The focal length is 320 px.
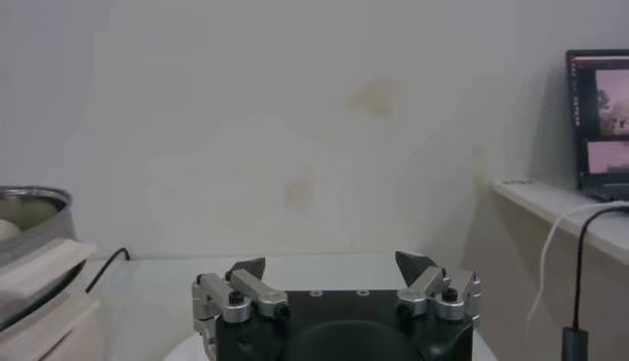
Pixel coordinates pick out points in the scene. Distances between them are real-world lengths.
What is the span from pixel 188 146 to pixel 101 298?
0.303 metres

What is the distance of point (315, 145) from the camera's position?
0.620 metres

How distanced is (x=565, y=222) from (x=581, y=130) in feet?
0.693

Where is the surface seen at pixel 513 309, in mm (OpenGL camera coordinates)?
(456, -286, -745)

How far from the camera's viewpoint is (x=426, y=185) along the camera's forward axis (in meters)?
0.654

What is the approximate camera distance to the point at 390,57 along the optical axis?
580mm

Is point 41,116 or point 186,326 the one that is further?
point 41,116

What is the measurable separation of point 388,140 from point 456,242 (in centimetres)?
27.3

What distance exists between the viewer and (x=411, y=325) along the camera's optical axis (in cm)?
14.4

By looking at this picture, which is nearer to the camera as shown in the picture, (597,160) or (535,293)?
(597,160)

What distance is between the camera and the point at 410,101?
60.5cm

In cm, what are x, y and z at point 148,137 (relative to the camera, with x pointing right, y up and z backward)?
(-31.6, 9.2, -60.3)

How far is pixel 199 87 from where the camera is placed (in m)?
0.581

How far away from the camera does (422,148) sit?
0.631 m

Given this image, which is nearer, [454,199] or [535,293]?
[454,199]

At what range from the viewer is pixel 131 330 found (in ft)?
1.570

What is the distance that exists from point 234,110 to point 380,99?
0.271 metres

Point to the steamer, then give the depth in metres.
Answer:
[29, 235], 0.298 metres
